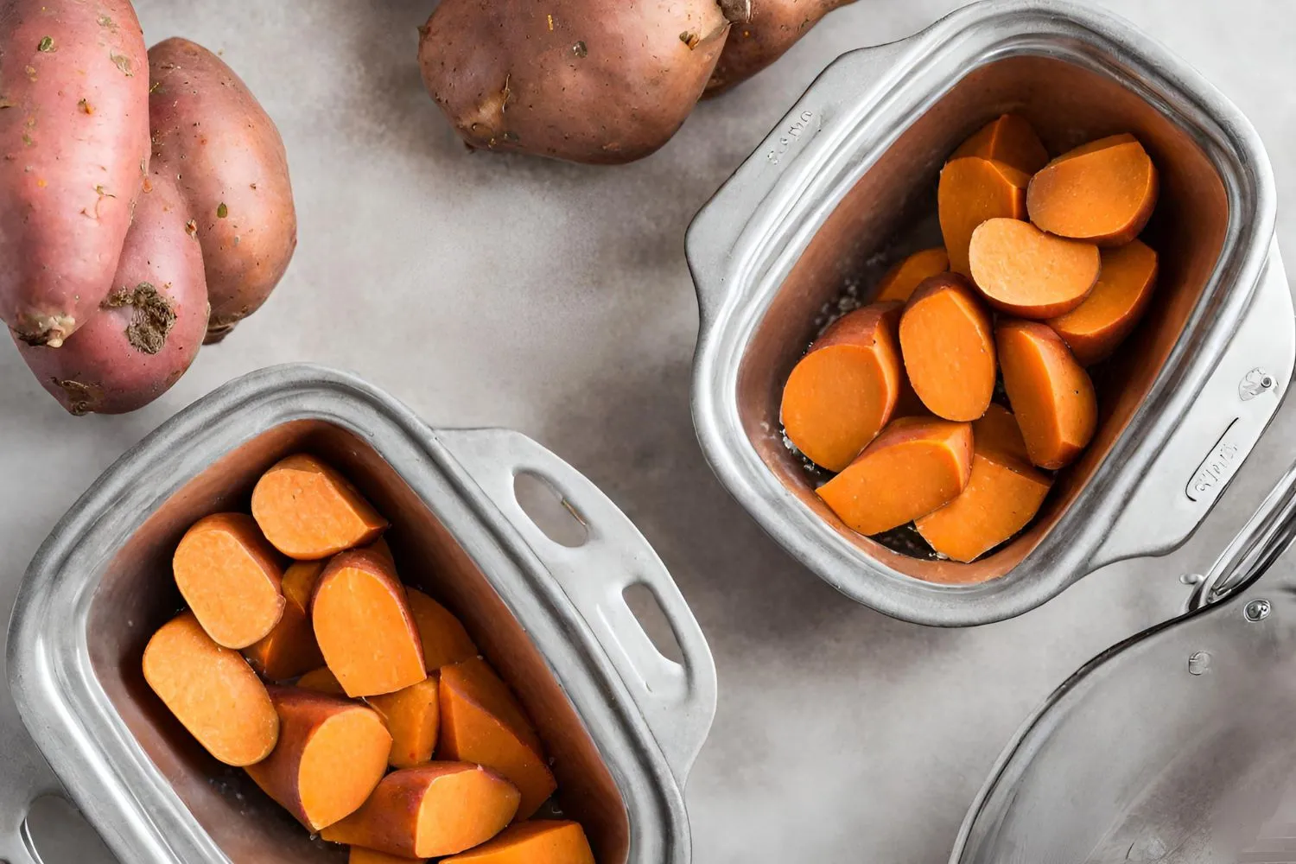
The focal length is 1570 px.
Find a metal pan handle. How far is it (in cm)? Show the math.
Position in the image: (606, 587)
Opposite edges: (494, 429), (709, 729)
Span in pixels = sqrt((709 - 494)^2 + (729 - 429)^2) = 369 px
Real span ≈ 12.4 cm
Distance from the camera = focal length * real span / span in pixels = 1570 * 12.4 / 369 = 52.8 cm
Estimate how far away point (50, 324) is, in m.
0.466
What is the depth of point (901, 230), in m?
0.603
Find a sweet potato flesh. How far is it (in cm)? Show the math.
Position in the image: (313, 509)
Opposite edges: (254, 488), (378, 534)
Span in pixels = sqrt((378 - 254)^2 + (534 - 488)^2) = 132 px
Real span ≈ 4.5 cm
Distance from the camera = focal length * real span / span in pixels = 1570 * 4.5 / 132 = 53.5 cm
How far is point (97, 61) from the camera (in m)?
0.481
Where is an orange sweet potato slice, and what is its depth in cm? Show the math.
Position in the image: (844, 386)
Opposite edges: (809, 459), (886, 303)
Span in pixels = sqrt((886 - 809)^2 + (459 - 303)^2) = 174 px
Real span ≈ 6.2 cm
Distance from the camera = focal length * real span / span in pixels = 1570 * 6.2 / 174 = 55.9 cm
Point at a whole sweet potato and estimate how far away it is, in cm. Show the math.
Position in the image: (222, 176)
Opposite edges: (183, 39), (258, 306)
Span in pixels = sqrt((258 - 183)^2 + (306 - 39)^2) = 277 px
Real span ≈ 9.3 cm
Distance from the camera = focal length * real span / span in pixels = 1570 * 9.3 / 277 = 52.7 cm
